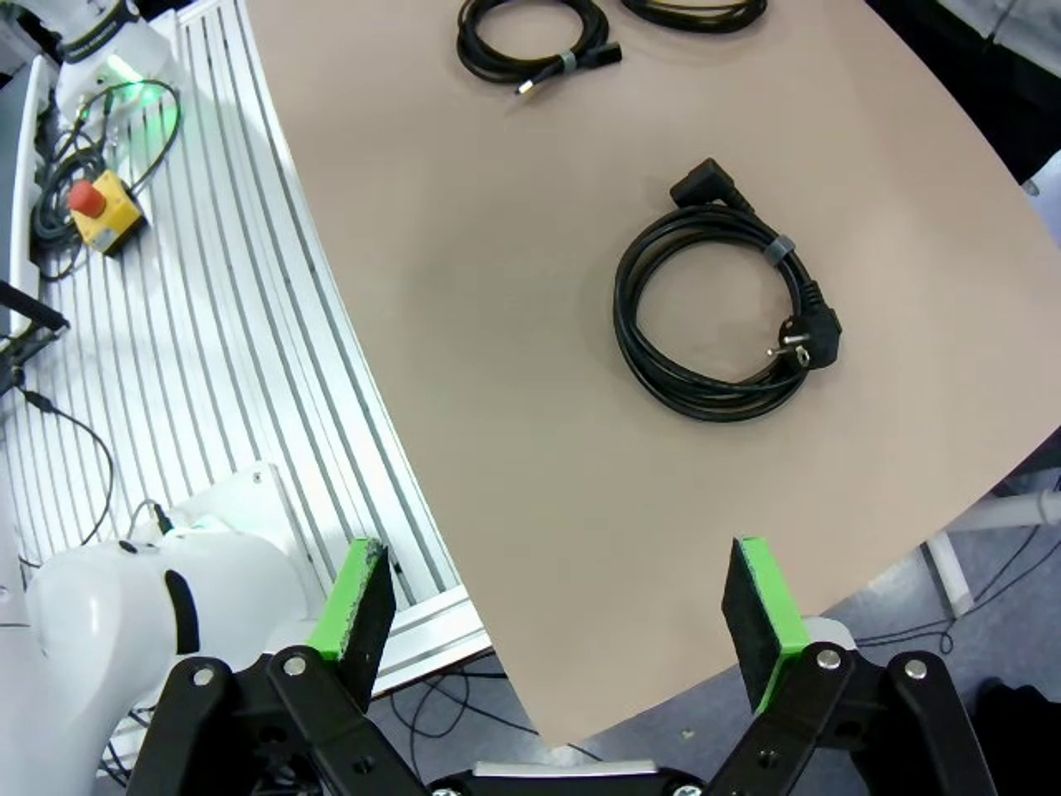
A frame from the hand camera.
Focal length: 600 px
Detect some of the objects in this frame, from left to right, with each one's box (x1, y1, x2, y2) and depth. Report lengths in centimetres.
- coiled black power cable: [31, 128, 106, 249]; 61.3 cm
- coiled black power cable: [456, 0, 622, 95]; 43.5 cm
- coiled black power cable: [613, 159, 842, 423]; 39.3 cm

